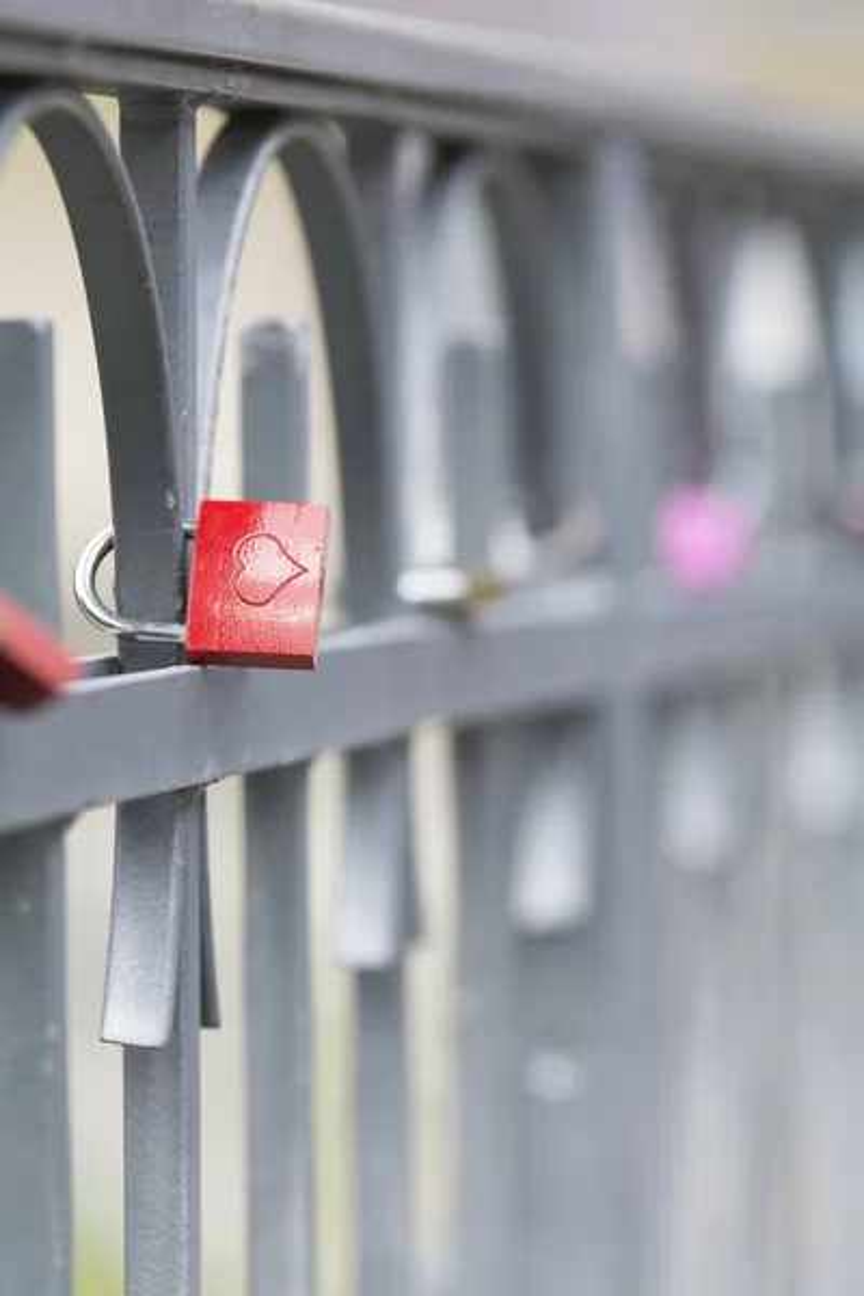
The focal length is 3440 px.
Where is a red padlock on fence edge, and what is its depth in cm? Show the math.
Position in the image: (236, 586)
Endpoints: (83, 612), (325, 571)
Size in the image = √((325 − 83)² + (612 − 571)²) = 245 px
Real size ≈ 6.1 cm
Depth = focal length × real size / size in the image = 3440 × 6.1 / 245 = 85.6 cm
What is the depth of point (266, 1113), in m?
1.01
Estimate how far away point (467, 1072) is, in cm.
125.7
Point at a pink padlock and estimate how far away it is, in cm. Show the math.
Position in the image: (703, 538)
Endpoints: (692, 487), (716, 588)
Size in the image = √((716 − 692)² + (588 − 487)²) = 104 px
Real size ≈ 4.3 cm
Depth = focal length × real size / size in the image = 3440 × 4.3 / 104 = 142.2 cm
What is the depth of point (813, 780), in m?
1.58
